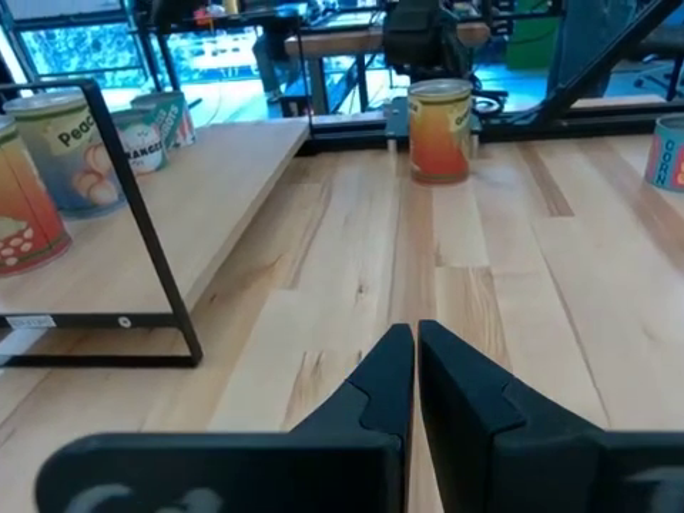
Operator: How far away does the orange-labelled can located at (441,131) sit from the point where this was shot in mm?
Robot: 476 millimetres
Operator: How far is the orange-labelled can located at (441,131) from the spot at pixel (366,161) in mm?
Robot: 138 millimetres
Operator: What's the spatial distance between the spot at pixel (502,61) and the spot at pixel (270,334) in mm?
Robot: 3601 millimetres
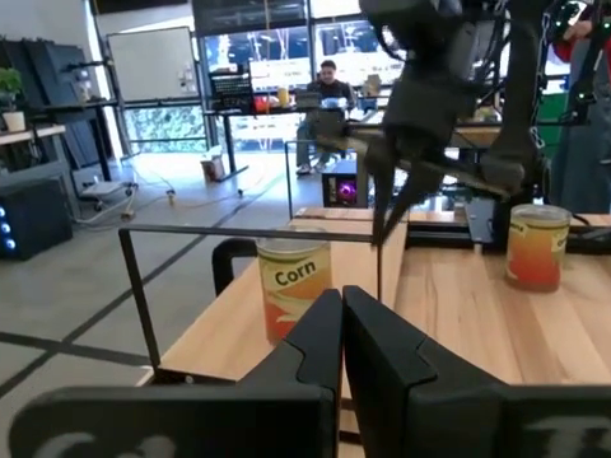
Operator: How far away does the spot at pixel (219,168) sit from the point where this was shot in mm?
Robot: 4243 millimetres
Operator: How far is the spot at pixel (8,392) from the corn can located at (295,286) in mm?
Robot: 1788 millimetres
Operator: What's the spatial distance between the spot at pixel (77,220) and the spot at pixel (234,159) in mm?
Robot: 1684 millimetres
